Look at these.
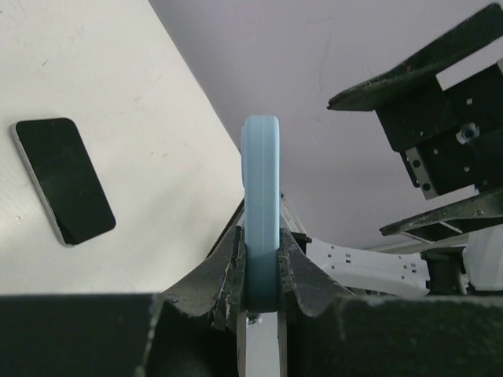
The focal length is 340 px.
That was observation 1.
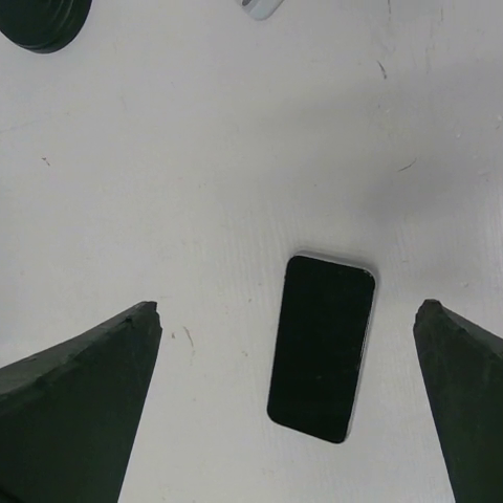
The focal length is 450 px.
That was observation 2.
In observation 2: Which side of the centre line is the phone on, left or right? right
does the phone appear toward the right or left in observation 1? left
